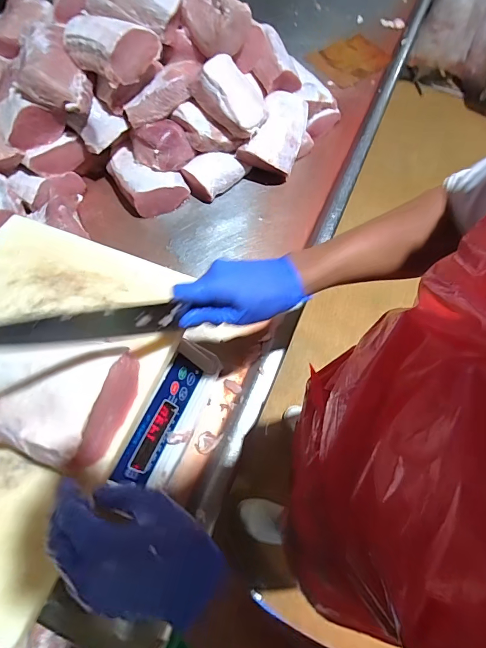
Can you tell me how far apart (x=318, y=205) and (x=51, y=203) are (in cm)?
52.4

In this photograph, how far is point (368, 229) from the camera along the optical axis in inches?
15.88

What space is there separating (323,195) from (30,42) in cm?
62.7

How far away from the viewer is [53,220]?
2.223 feet

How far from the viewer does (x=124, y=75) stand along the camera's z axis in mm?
628

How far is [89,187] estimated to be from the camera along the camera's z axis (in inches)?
31.45

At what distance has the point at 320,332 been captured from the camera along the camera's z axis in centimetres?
156.3

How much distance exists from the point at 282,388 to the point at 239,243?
2.812 ft

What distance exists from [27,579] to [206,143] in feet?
2.267

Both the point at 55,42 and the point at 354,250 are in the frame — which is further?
the point at 55,42

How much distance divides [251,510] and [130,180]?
1071 millimetres

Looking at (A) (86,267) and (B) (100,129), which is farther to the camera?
(B) (100,129)

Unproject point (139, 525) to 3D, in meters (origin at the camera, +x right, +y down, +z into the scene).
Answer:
(-0.079, 0.153, 0.330)

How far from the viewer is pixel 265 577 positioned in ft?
4.279

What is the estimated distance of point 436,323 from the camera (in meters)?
0.218

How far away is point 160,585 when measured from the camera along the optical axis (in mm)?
332

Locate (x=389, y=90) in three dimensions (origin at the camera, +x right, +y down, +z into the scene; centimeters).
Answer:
(40.8, -65.7, 90.6)

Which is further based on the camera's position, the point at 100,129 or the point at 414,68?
the point at 414,68

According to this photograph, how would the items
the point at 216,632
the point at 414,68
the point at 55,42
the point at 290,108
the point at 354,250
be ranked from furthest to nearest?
the point at 414,68, the point at 290,108, the point at 55,42, the point at 354,250, the point at 216,632

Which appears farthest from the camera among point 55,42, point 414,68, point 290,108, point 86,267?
point 414,68

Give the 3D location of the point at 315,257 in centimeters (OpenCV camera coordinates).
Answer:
(8.3, -7.9, 40.2)

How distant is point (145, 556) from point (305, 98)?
0.843m

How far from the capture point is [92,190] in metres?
0.798
